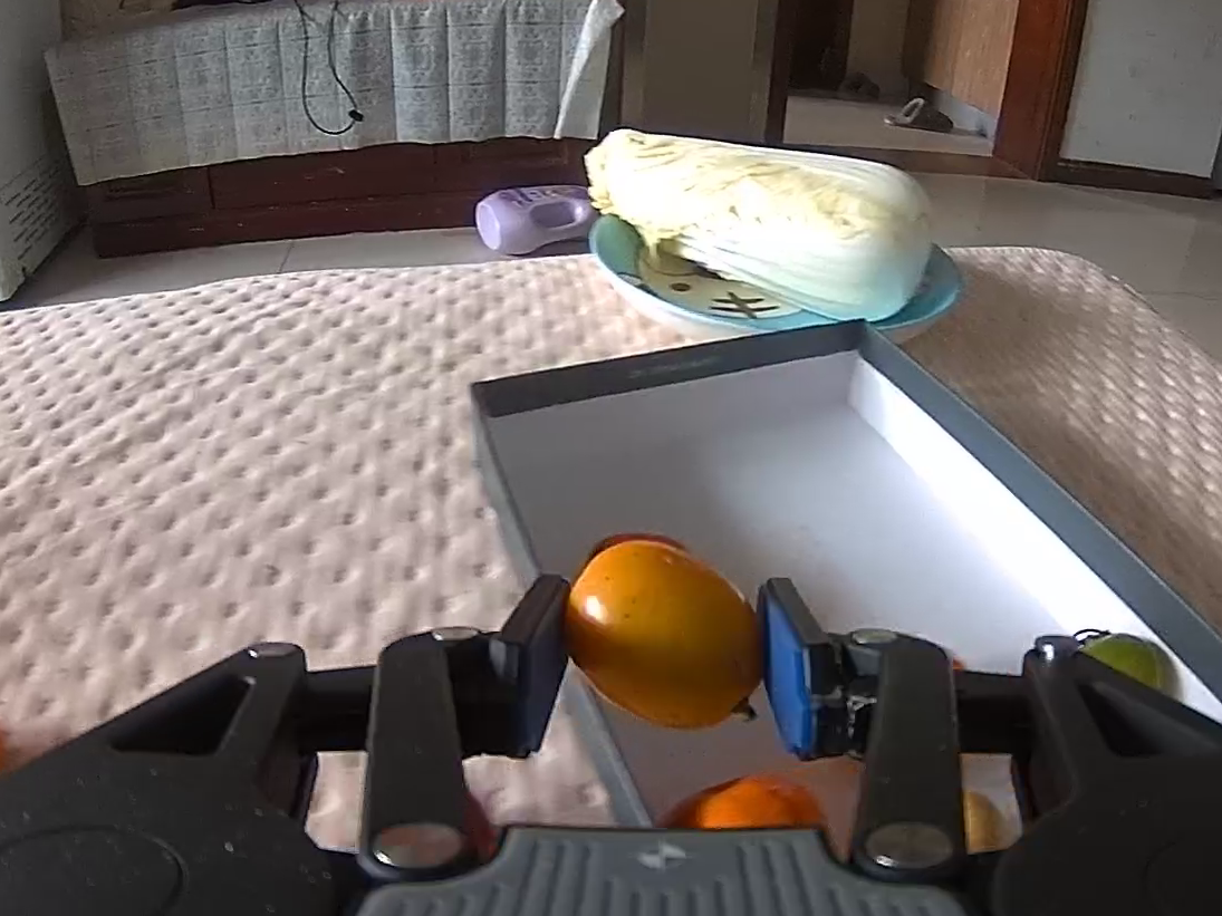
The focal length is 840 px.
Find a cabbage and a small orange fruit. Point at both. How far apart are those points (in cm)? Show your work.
Cabbage: at (831, 234), depth ≈ 40.2 cm
Small orange fruit: at (738, 803), depth ≈ 16.9 cm
Offset in the image plane ≈ 18.4 cm
Depth offset = 40.2 − 16.9 = 23.3 cm
Straight-line distance = √(offset in the image plane² + depth offset²) = √(18.4² + 23.3²) = 29.7 cm
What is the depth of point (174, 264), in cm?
155.4
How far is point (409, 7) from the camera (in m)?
1.454
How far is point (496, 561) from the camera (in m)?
0.287
